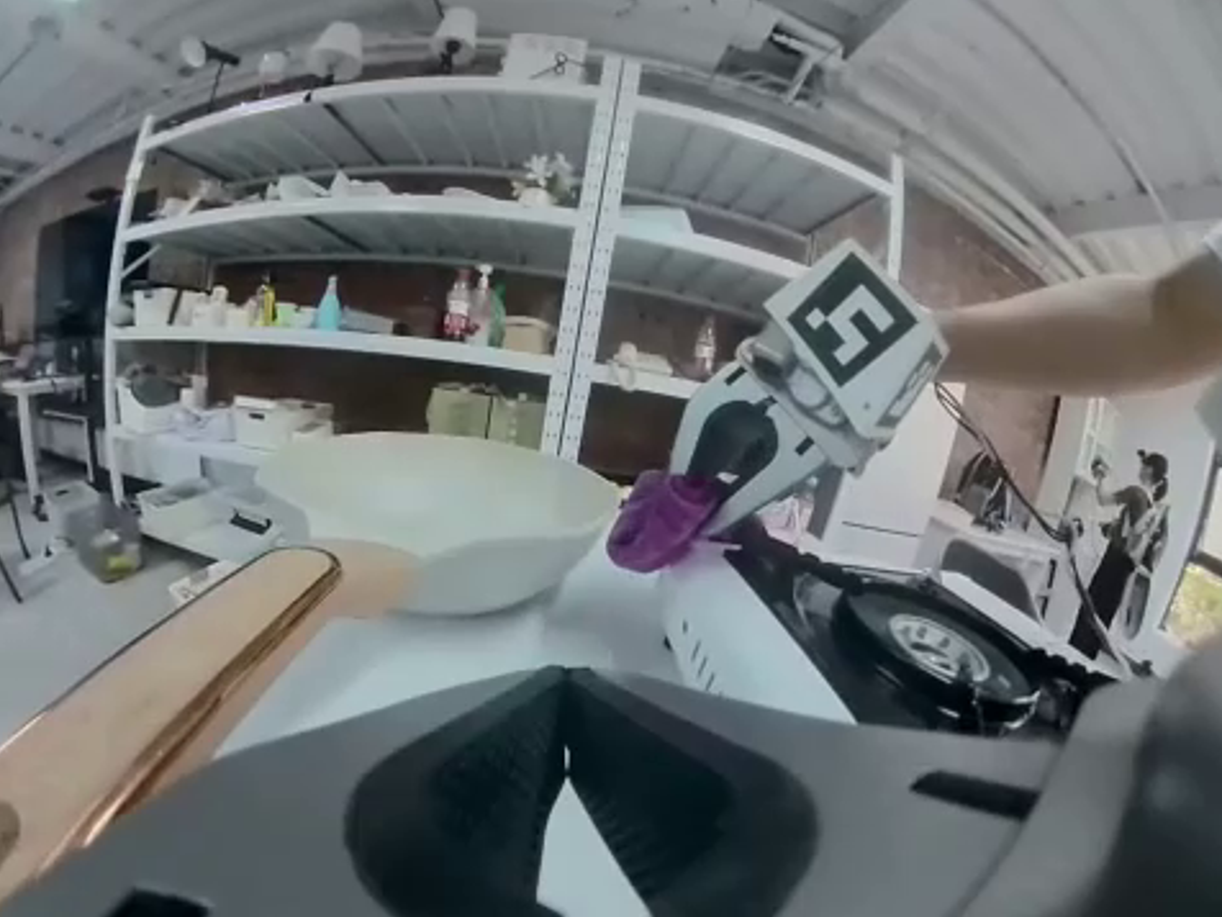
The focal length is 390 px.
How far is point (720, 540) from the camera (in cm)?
27.0
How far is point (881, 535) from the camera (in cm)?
124.5
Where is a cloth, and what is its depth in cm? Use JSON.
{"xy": [663, 517], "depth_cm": 23.1}
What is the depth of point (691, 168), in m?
1.18
